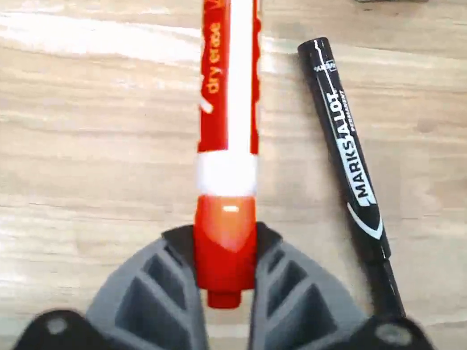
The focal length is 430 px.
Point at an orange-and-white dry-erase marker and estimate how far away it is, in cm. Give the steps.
Position in the image: (229, 66)
Edges: (201, 98), (259, 99)
Apparent size = sqrt((259 - 201)**2 + (99 - 98)**2) = 58 px
Physical size ~ 1.5 cm
Depth = focal length * physical size / apparent size = 430 * 1.5 / 58 = 11.1 cm
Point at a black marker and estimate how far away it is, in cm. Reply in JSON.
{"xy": [344, 146], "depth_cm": 23.7}
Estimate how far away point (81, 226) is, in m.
0.219
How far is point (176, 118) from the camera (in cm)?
24.1
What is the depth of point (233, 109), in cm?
11.1
